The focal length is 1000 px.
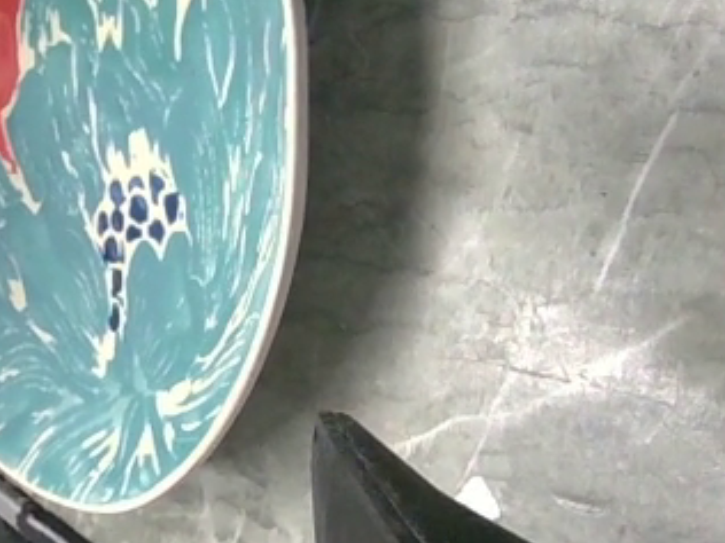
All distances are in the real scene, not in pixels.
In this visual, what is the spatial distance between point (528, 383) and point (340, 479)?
0.240 feet

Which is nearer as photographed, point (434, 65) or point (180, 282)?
point (434, 65)

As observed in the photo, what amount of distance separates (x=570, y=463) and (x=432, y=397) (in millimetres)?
30

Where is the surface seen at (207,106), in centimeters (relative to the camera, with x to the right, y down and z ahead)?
(-3.4, -3.6, 21.3)

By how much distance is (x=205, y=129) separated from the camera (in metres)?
0.21

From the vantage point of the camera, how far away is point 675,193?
163 millimetres

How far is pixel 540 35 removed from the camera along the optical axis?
17.3cm

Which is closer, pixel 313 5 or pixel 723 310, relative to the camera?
pixel 723 310

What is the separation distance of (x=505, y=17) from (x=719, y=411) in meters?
0.07

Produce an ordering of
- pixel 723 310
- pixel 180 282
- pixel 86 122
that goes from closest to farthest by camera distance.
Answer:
pixel 723 310 → pixel 180 282 → pixel 86 122

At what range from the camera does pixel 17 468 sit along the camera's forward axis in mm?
270

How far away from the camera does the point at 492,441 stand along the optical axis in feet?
0.63

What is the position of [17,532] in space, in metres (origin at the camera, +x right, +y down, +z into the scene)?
(-0.122, 0.093, 0.336)

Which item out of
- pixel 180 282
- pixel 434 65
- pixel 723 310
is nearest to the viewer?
pixel 723 310

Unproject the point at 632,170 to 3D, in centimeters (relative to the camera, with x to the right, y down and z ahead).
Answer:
(4.1, -1.6, 16.6)

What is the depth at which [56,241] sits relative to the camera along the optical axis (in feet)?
0.87

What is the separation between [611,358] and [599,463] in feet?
0.06

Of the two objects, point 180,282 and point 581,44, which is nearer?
point 581,44

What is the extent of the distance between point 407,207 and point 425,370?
3.2 cm

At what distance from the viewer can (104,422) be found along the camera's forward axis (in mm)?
248

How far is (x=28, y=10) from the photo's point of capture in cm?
25.9

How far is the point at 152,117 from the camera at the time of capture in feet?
0.75

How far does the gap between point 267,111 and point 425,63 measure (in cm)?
3.0
